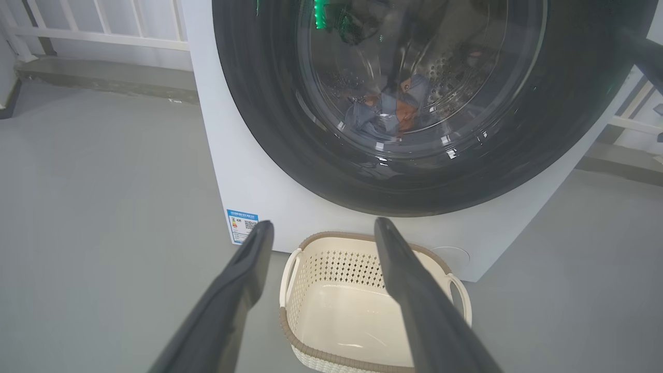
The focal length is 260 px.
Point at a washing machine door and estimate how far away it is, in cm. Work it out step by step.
Position in the image: (259, 103)
Opposite edges: (238, 108), (603, 108)
Size in pixels = 603 − 238 = 365 px
Real size ≈ 44.7 cm
Depth = focal length × real size ÷ size in pixels = 260 × 44.7 ÷ 365 = 31.8 cm
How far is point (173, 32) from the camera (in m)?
1.086
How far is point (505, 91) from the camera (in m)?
0.337
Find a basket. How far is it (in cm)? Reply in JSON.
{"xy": [336, 259], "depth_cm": 52.7}
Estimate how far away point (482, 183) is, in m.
0.366
